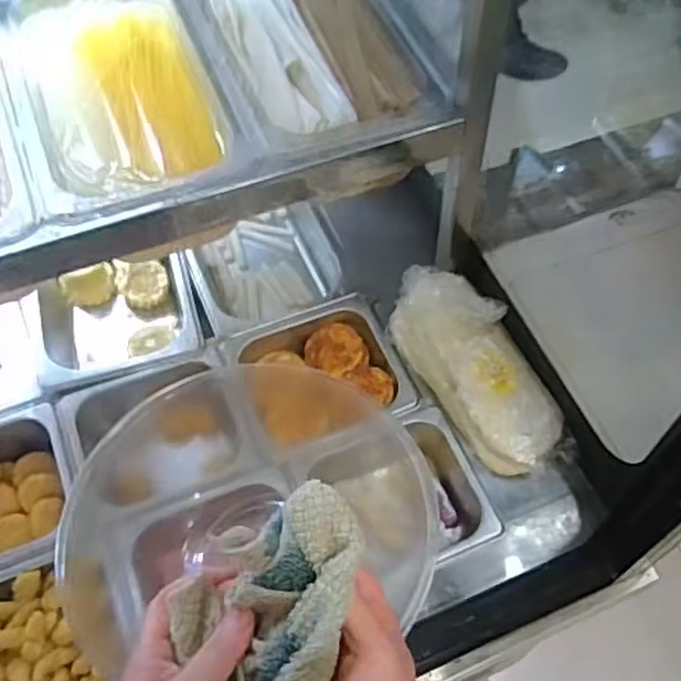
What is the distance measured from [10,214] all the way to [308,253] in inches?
15.84

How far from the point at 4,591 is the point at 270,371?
1.056ft

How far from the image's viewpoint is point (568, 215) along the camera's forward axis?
1.773 m

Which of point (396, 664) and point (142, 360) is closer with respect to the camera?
point (396, 664)

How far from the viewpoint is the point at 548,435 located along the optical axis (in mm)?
678

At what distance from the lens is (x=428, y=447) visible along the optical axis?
75.1 centimetres

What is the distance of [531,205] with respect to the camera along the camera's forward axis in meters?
1.707

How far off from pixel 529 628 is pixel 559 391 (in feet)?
0.764

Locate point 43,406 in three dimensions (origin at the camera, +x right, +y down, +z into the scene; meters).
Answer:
(-0.301, 0.073, 0.756)

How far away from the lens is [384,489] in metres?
0.720

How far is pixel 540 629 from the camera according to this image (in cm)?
61.8

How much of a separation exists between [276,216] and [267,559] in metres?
0.659

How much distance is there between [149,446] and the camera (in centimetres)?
79.1

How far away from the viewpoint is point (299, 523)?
0.371m

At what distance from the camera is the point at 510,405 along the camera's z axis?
2.279ft

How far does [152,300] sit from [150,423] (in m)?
0.157

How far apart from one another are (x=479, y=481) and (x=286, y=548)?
36.3 centimetres

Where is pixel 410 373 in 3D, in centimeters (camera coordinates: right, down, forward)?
(7.8, 3.9, 75.9)

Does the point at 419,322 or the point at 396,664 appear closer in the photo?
the point at 396,664

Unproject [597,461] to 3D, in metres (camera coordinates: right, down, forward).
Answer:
(0.262, 0.124, 0.684)
